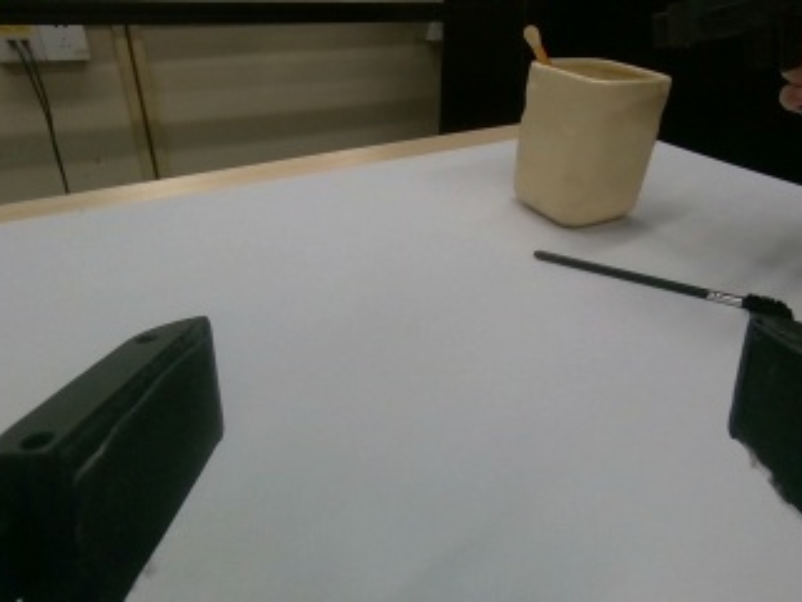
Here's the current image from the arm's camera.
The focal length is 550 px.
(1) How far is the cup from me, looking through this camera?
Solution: 0.365 metres
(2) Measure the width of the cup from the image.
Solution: 0.099 metres
